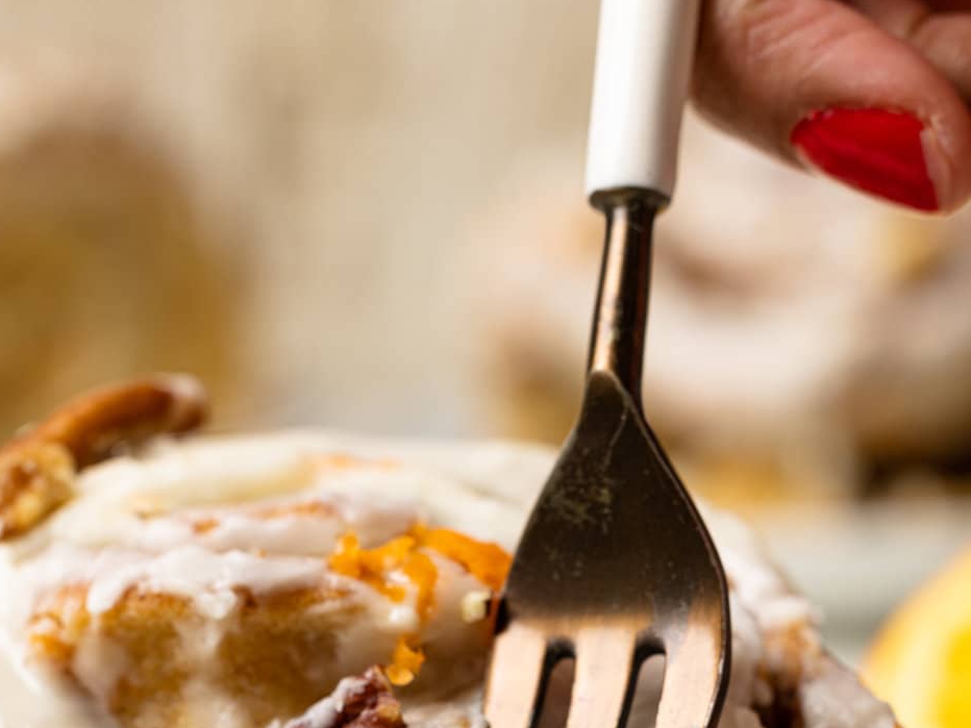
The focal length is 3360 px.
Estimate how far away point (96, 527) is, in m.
0.378
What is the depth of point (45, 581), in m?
0.371
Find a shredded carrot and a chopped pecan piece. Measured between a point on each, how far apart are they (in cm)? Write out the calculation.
Shredded carrot: at (419, 561), depth: about 36.6 cm
Chopped pecan piece: at (40, 461), depth: about 38.6 cm
Difference across the image: about 4.5 cm
Depth difference = 38.6 - 36.6 = 2.0 cm
Total distance = sqrt(difference across the image^2 + depth difference^2) = sqrt(4.5^2 + 2.0^2) = 4.9 cm
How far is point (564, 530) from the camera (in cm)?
35.9
